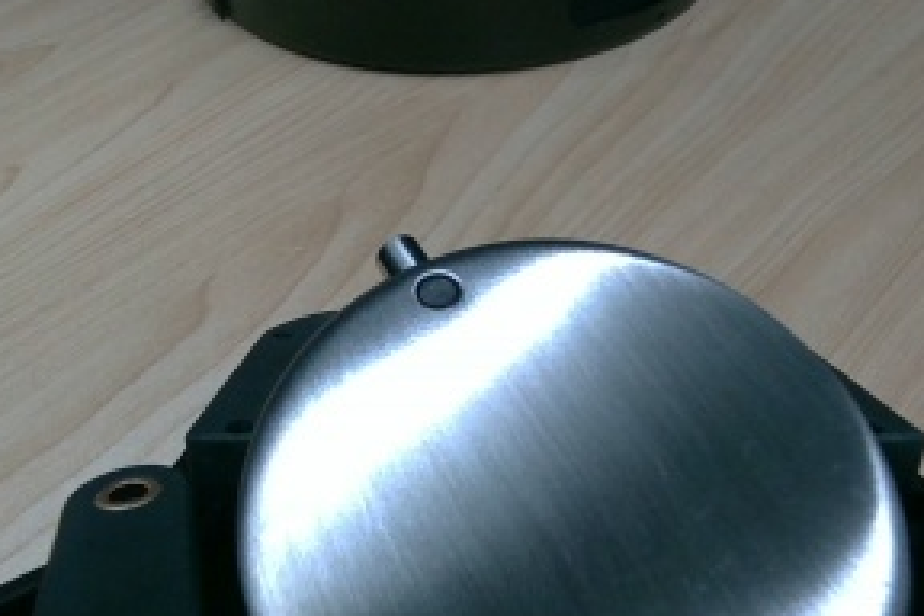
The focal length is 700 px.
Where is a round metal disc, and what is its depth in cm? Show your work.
Position in the image: (572, 540)
Edges: (248, 495), (893, 495)
Size in the image = 893 − 248 = 645 px
True size ≈ 6.3 cm
Depth = focal length × true size / size in the image = 700 × 6.3 / 645 = 6.8 cm
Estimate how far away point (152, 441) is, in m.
0.178
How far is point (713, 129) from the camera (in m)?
0.242
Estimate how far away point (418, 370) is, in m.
0.077
